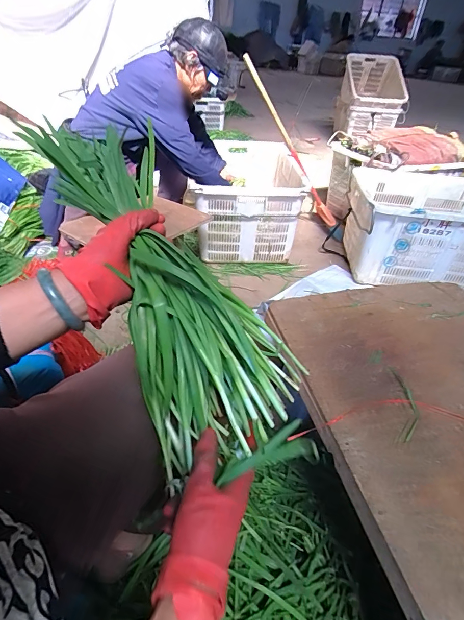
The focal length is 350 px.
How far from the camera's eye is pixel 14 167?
5.912ft

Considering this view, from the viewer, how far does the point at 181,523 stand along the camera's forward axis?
29.7cm

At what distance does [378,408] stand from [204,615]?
388mm

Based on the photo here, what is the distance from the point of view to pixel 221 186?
127.4 centimetres

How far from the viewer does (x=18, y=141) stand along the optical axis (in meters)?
1.807

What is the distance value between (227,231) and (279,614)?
3.895 ft

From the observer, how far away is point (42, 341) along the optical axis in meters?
0.350

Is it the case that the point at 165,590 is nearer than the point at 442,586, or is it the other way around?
the point at 165,590

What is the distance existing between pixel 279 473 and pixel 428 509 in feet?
1.275

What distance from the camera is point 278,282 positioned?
1.460 metres

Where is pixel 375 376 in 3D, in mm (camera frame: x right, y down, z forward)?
(244, 113, 592)

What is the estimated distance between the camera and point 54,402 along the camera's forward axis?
1.345 ft

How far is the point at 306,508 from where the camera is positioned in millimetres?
715

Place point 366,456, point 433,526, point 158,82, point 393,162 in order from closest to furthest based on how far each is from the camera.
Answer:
point 433,526 → point 366,456 → point 158,82 → point 393,162

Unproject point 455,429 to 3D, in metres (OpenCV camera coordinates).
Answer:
(0.333, 0.178, 0.518)

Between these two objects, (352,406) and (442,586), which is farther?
(352,406)

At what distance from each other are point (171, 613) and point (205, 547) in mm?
47

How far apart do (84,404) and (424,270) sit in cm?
132.9

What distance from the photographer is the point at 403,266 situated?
133.9cm

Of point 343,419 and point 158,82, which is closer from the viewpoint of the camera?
point 343,419

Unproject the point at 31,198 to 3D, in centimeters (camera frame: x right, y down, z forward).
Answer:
(-88.5, -49.3, 153.5)

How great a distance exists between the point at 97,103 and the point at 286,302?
3.576 feet

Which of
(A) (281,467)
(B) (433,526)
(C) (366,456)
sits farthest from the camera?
(A) (281,467)
